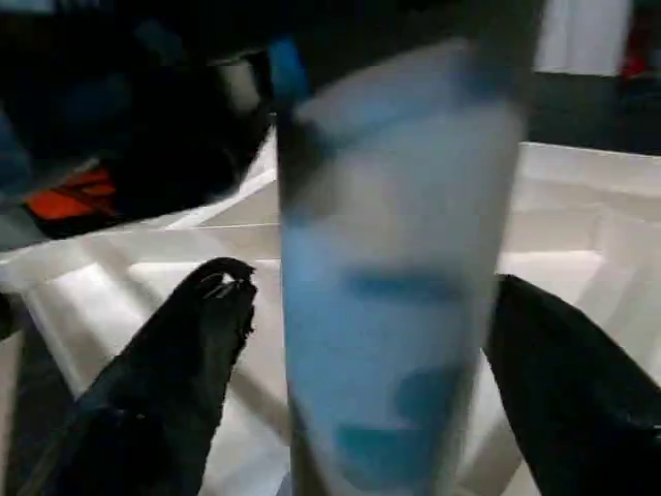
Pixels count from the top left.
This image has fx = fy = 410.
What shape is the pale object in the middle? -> It is long and roughly cylindrical, like an upright tube.
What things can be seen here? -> Tube-like object, black gripper fingers, white tray or bin, small orange-red patch
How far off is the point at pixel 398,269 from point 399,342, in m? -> 0.013
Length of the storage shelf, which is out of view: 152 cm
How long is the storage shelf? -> 152 cm
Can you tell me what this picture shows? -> A blurry, pale blue and white tube-like object is seen close up between two black gripper fingers, with a white tray or bin behind it.
